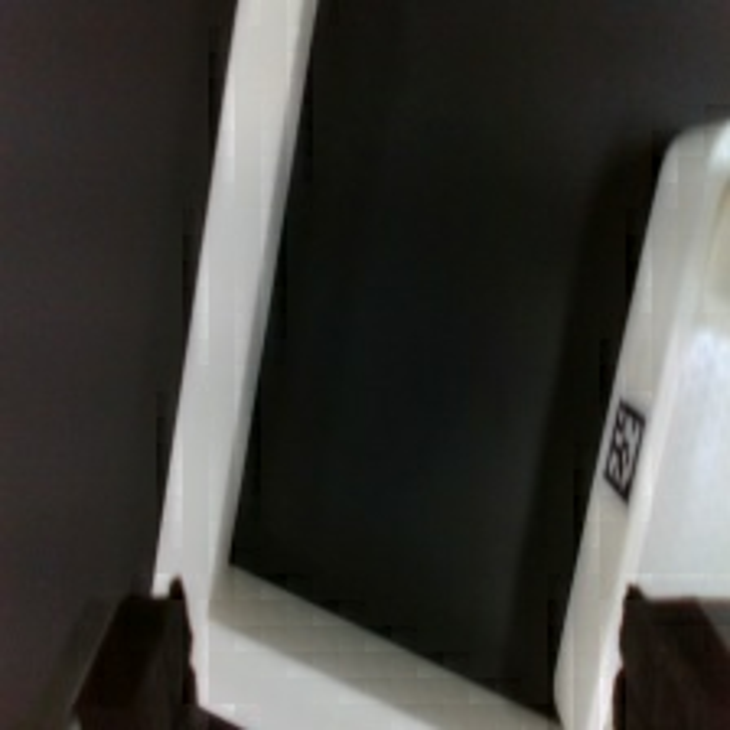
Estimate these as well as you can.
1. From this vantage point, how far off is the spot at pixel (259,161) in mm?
173 millimetres
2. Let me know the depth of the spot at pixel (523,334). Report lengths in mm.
207 millimetres
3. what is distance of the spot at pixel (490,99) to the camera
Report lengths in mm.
200 millimetres
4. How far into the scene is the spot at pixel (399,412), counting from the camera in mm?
210 millimetres
